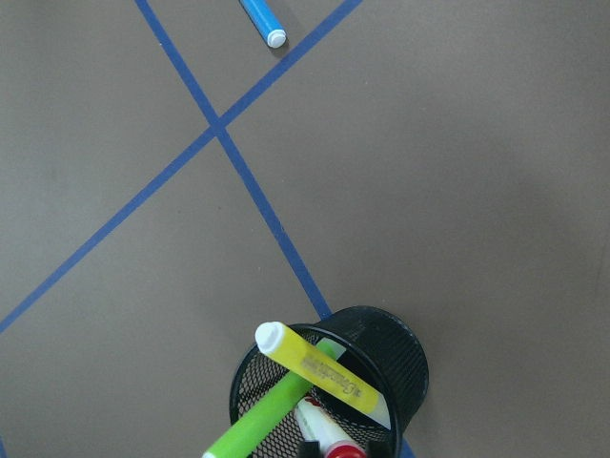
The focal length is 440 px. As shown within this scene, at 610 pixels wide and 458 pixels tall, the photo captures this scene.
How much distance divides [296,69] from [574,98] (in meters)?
0.182

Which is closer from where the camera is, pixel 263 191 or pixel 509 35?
pixel 509 35

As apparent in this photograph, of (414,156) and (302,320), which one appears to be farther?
(302,320)

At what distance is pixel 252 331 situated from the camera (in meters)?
0.337

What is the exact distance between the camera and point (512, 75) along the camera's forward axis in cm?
26.5

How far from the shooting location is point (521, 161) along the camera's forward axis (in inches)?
10.31

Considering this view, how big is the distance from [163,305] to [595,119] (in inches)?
13.23

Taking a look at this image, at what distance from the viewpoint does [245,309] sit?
13.38 inches

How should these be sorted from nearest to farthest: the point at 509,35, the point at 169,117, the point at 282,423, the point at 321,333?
the point at 321,333, the point at 282,423, the point at 509,35, the point at 169,117

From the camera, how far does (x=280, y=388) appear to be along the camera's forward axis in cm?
22.7

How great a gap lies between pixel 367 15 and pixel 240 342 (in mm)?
256

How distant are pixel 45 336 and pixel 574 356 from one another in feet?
1.490

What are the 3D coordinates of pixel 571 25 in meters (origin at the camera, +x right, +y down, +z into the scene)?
(0.154, -0.117, 0.253)

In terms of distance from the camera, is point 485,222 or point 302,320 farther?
point 302,320

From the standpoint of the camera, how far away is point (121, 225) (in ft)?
1.300

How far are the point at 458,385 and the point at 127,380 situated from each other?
11.09 inches

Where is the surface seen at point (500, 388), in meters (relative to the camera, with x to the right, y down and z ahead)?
(0.118, 0.097, 0.264)

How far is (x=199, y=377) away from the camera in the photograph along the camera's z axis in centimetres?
35.7

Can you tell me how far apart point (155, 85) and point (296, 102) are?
0.458 feet

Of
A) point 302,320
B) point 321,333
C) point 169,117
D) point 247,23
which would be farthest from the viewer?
point 169,117

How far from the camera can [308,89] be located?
1.055 ft

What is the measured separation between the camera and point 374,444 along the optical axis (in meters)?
0.173

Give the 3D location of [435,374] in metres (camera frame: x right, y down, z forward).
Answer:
(0.083, 0.094, 0.280)
